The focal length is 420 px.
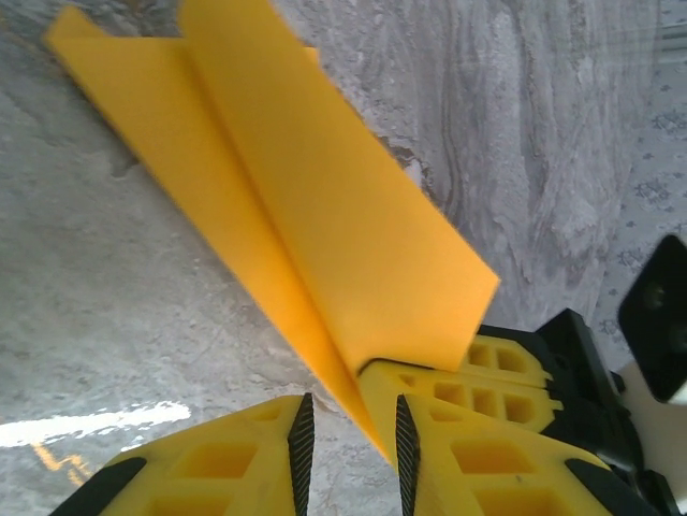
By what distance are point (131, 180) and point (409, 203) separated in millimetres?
72

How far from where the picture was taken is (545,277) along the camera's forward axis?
0.415 meters

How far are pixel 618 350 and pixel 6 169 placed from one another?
2.545 feet

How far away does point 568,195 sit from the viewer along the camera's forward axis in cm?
41.7

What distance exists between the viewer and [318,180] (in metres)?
0.108

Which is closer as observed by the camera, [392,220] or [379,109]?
[392,220]

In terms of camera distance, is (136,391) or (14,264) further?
(136,391)

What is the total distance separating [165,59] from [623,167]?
2.228 feet

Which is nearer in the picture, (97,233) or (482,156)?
(97,233)

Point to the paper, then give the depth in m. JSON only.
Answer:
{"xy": [323, 205], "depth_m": 0.112}

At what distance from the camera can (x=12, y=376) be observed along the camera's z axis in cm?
9.7

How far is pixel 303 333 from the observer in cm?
15.1

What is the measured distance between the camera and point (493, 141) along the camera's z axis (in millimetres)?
265

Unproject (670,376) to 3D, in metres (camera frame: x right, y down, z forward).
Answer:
(0.101, 0.037, 0.131)

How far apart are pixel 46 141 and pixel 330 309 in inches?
3.35

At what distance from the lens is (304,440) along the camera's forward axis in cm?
8.1

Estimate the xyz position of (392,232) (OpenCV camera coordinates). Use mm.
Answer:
(12, -7, 113)

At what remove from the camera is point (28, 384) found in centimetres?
10.0
